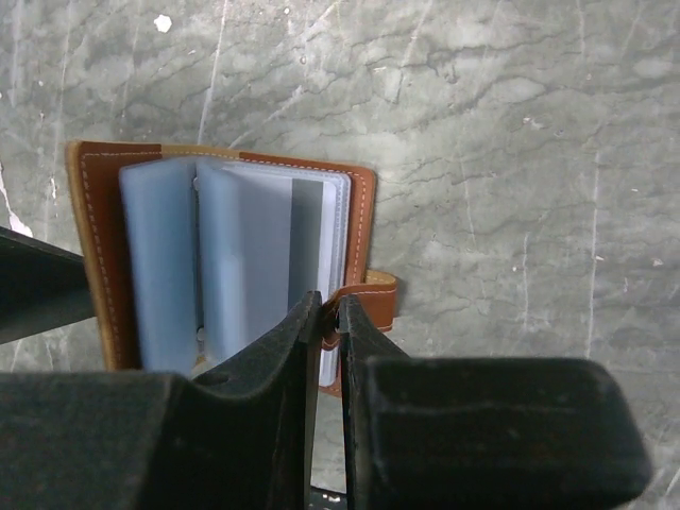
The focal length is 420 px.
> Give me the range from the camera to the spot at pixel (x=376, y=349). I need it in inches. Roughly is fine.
4
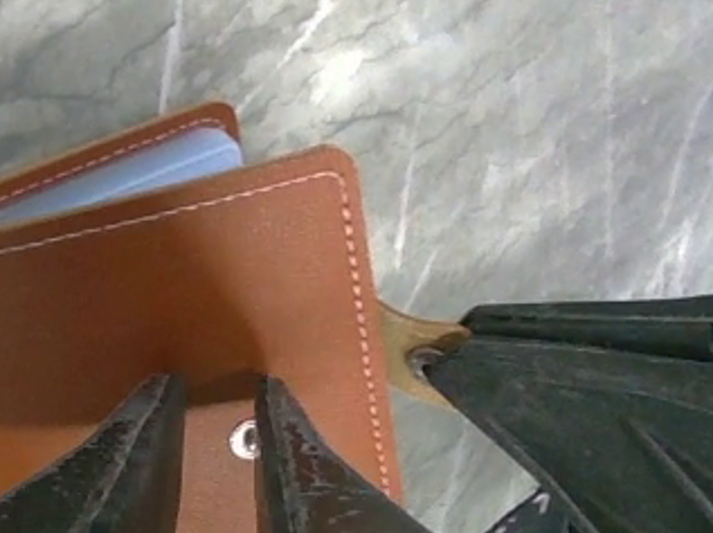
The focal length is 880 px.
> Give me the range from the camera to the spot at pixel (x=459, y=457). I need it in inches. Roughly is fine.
11
